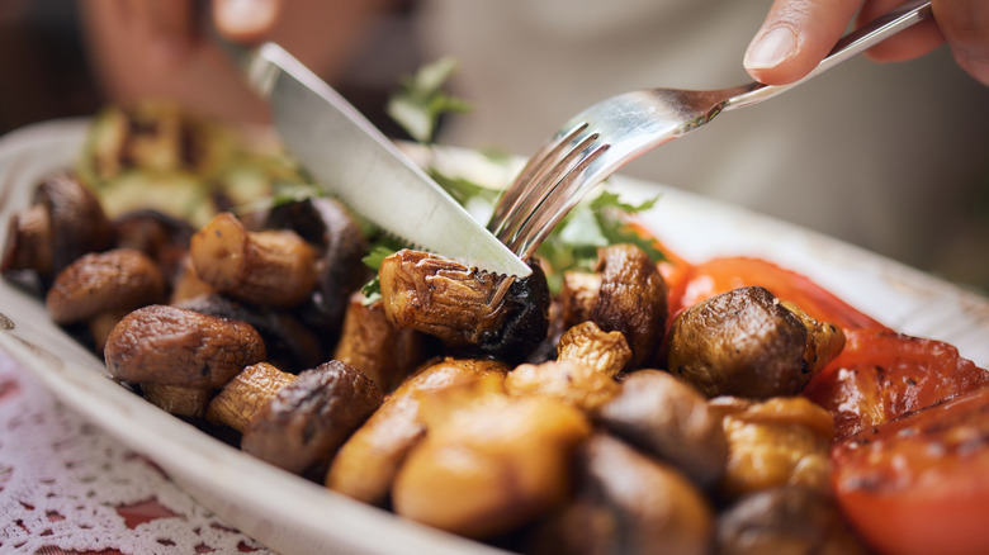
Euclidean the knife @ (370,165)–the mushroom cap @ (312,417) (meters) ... 0.085
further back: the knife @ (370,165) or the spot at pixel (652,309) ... knife @ (370,165)
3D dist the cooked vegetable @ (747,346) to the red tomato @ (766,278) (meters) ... 0.085
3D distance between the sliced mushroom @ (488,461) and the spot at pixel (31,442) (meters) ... 0.143
